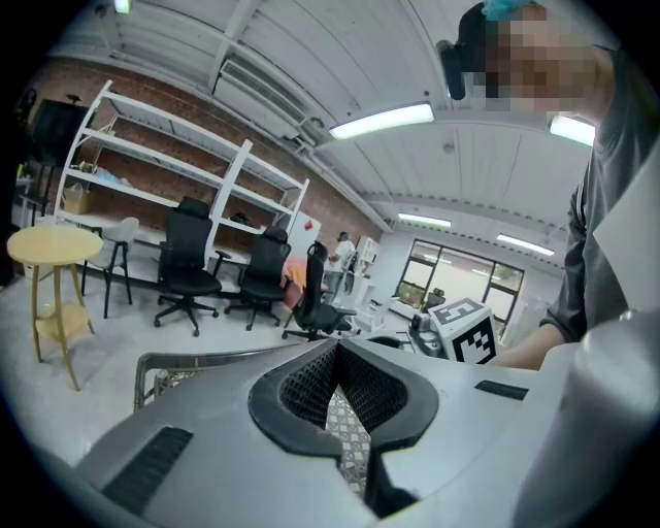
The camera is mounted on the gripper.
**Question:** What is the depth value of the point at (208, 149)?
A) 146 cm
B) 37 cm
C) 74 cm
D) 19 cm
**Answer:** A

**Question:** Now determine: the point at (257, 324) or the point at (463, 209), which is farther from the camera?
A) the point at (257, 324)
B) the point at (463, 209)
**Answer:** B

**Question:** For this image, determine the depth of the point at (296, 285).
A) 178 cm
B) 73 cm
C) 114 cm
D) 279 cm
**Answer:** A

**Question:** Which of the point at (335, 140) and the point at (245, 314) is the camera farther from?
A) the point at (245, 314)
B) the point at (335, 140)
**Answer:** B

